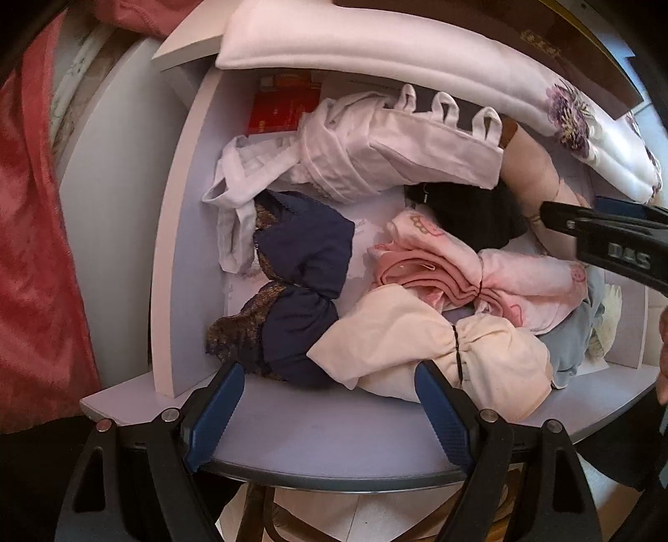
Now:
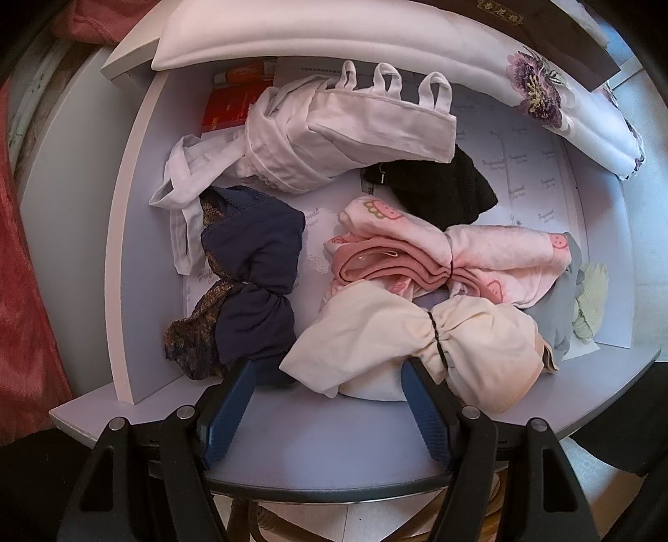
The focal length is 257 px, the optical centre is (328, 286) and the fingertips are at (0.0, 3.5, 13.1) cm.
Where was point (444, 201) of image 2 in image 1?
[479, 224]
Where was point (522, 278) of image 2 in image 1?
[541, 306]
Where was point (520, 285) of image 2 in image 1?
[539, 312]
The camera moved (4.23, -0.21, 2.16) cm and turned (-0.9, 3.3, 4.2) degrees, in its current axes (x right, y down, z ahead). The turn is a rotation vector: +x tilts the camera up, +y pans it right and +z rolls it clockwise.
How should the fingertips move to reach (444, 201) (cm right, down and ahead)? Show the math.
Match in image 1: (479, 224)
Lens distortion: too large to triangulate
Estimated depth ≈ 15.8 cm
Right of the camera ≈ 8.0 cm
Down from the camera ≈ -5.9 cm
Offset = (right, down, depth) - fingertips = (8.0, -5.9, 15.8) - (0.0, 3.5, 13.1) = (8.0, -9.4, 2.7) cm
Between the fingers? no
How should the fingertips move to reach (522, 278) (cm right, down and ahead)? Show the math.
Match in image 1: (541, 306)
Lens distortion: too large to triangulate
Estimated depth ≈ 15.2 cm
Right of the camera ≈ 14.5 cm
Down from the camera ≈ -0.6 cm
Offset = (right, down, depth) - fingertips = (14.5, -0.6, 15.2) - (0.0, 3.5, 13.1) = (14.5, -4.1, 2.1) cm
Between the fingers? no
